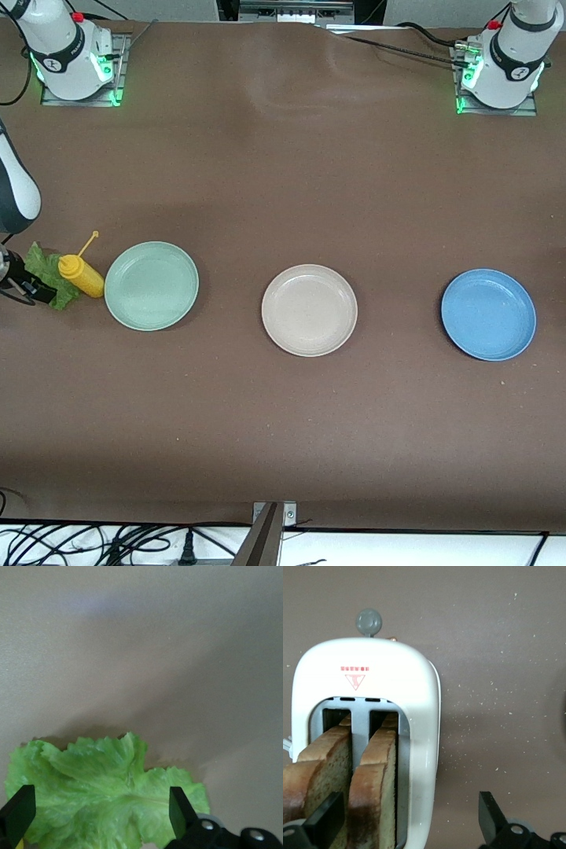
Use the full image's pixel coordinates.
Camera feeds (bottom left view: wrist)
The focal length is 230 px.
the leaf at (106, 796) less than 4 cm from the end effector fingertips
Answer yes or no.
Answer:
Yes
